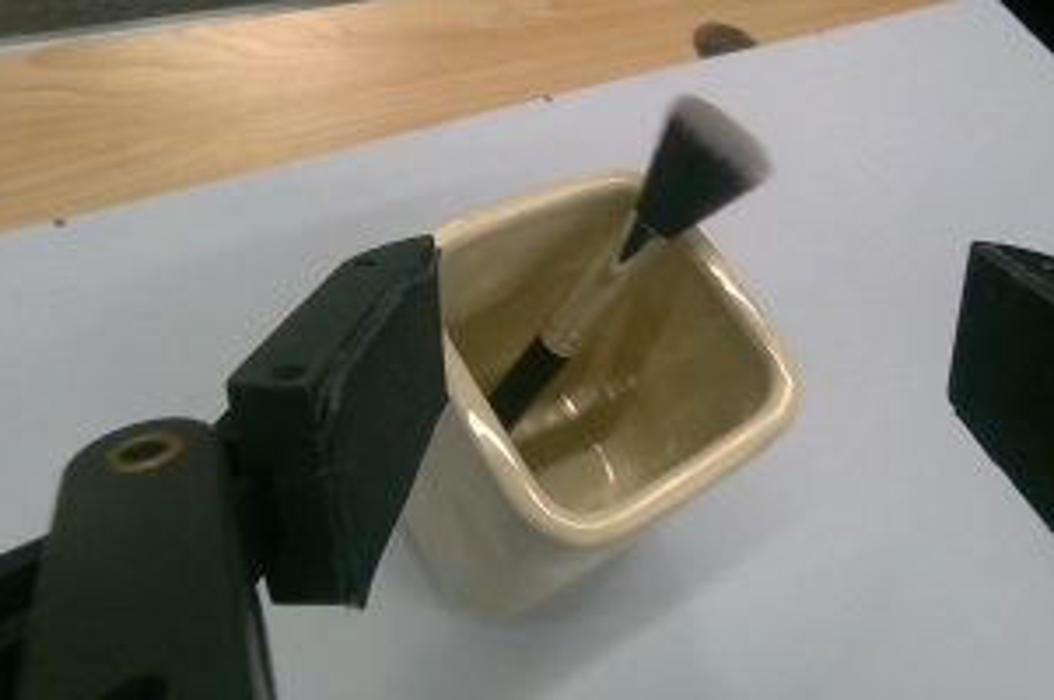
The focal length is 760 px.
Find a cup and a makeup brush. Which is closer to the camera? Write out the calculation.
Cup: pixel (667, 404), depth ~ 23.3 cm
Makeup brush: pixel (709, 166), depth ~ 17.1 cm
Compare the depths: 17.1 < 23.3
Answer: makeup brush
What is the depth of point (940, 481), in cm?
32.5
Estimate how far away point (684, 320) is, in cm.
21.2
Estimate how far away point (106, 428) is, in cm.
23.4
